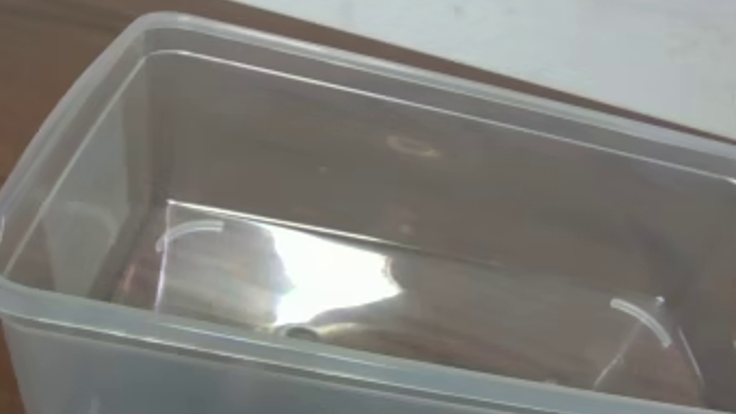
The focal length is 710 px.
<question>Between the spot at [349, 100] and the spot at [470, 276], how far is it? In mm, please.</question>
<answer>~120 millimetres</answer>
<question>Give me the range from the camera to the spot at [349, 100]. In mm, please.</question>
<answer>~331 millimetres</answer>
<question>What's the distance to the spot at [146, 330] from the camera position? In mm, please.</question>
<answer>~184 millimetres</answer>
